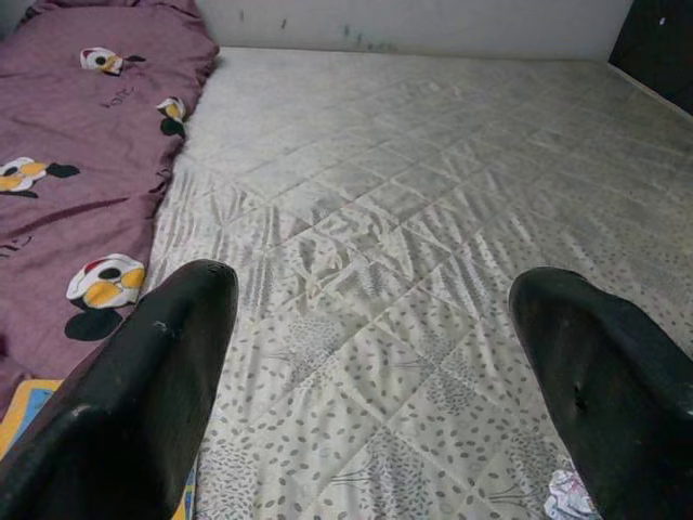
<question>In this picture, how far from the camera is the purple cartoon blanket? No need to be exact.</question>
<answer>Looking through the camera, the purple cartoon blanket is about 36 inches away.</answer>
